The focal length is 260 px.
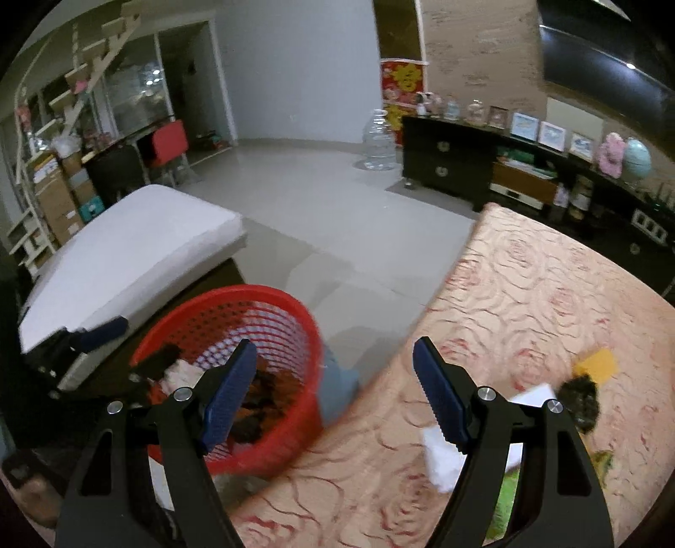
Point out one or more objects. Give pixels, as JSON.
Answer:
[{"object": "dark crumpled wrapper", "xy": [582, 401]}]

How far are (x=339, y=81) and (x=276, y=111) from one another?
3.066 feet

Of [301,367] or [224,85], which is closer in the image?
[301,367]

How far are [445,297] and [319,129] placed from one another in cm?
232.2

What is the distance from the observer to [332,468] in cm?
18.2

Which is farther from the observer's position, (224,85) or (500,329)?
(224,85)

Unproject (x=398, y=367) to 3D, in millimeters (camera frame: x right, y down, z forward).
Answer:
(64, 92, 250)

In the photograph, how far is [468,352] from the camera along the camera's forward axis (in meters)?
0.25

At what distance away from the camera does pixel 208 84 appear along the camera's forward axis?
104.59 inches

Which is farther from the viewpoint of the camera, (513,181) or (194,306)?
(513,181)

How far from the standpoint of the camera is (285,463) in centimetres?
19.2

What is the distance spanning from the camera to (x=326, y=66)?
63.90 inches

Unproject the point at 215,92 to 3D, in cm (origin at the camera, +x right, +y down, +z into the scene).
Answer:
(-167.9, -260.0, 267.7)

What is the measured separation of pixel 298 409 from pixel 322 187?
1.55m

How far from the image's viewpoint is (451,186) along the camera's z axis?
1.21 m

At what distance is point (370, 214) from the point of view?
124.7 centimetres

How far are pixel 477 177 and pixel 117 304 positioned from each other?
4.709 ft

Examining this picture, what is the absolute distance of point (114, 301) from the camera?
0.35 metres
